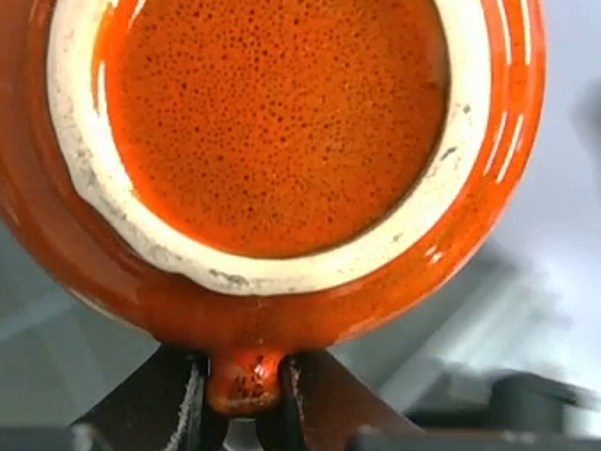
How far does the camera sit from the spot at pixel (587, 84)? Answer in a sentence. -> Seen from the camera, the spot at pixel (587, 84) lies at a depth of 67.7 centimeters.
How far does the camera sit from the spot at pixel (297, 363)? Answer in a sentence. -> Seen from the camera, the spot at pixel (297, 363) lies at a depth of 10.7 centimeters.
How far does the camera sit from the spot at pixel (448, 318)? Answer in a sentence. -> Seen from the camera, the spot at pixel (448, 318) lies at a depth of 69.6 centimeters.
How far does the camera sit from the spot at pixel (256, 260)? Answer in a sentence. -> Seen from the camera, the spot at pixel (256, 260) lies at a depth of 8.9 centimeters.
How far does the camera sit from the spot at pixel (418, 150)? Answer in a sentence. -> Seen from the camera, the spot at pixel (418, 150) lies at a depth of 9.1 centimeters.
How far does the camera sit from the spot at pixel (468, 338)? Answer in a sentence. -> Seen from the camera, the spot at pixel (468, 338) lies at a depth of 70.2 centimeters.
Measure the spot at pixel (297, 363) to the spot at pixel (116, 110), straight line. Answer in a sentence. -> The 3D distance between the spot at pixel (297, 363) and the spot at pixel (116, 110) comes to 4.7 centimeters.
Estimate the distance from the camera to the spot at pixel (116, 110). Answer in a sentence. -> In this image, the depth of the spot at pixel (116, 110) is roughly 8.4 centimeters.
